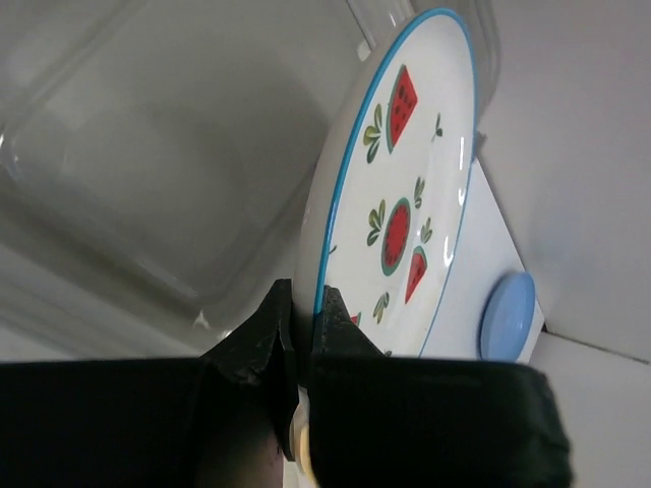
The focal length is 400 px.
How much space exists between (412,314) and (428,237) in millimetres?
52

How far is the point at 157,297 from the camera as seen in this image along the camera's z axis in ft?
0.93

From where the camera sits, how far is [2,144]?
210mm

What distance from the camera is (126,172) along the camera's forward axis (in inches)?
10.02

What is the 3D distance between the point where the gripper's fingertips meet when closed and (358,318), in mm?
50

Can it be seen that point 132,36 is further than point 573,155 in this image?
No

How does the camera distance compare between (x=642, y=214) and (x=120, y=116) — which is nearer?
(x=120, y=116)

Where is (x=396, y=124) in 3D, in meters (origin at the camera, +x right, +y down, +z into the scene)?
(0.030, -0.053, 0.171)

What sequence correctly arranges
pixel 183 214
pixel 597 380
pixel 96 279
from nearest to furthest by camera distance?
pixel 96 279 → pixel 183 214 → pixel 597 380

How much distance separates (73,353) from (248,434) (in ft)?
0.82

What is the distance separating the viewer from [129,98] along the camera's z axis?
0.812 feet

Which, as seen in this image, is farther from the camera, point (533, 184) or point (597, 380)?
point (597, 380)

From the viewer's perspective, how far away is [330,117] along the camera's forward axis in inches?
14.31

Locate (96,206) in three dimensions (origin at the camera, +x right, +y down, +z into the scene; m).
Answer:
(-0.143, -0.025, 0.246)

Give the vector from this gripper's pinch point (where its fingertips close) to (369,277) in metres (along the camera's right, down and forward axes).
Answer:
(0.027, -0.003, 0.042)

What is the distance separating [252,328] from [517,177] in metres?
0.59

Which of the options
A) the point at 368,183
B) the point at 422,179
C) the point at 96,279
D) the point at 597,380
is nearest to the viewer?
the point at 368,183

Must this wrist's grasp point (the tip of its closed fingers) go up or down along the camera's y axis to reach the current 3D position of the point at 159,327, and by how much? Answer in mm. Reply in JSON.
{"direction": "down", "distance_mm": 42}

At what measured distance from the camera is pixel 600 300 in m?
0.75

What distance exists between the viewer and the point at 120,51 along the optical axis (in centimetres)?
23.9

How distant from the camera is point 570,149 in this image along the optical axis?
493mm

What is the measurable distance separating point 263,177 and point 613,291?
686 mm

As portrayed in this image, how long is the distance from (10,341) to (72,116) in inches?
5.31

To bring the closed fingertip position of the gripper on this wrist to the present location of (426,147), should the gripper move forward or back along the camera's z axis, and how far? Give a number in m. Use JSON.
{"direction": "forward", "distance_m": 0.068}

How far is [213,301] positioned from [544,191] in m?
0.50

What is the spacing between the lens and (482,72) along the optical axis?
0.47 meters

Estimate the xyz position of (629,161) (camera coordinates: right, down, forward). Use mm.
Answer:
(355, -101, 462)
